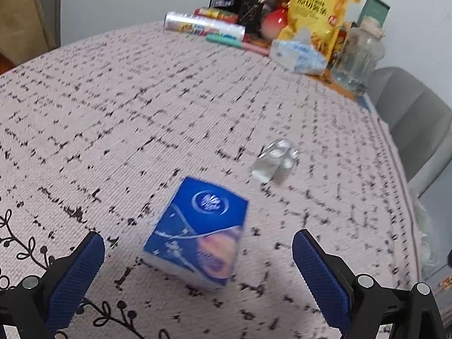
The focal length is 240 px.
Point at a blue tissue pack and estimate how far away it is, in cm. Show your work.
Location: (194, 240)
Endpoints: (162, 214), (237, 252)
Size in pixels = sqrt((237 - 162)^2 + (252 - 214)^2) = 84 px
Real size ≈ 5.4 cm
Depth = focal length * real size / size in pixels = 240 * 5.4 / 84 = 15.4 cm
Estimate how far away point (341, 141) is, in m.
0.316
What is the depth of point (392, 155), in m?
0.347
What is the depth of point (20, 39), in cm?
39.6
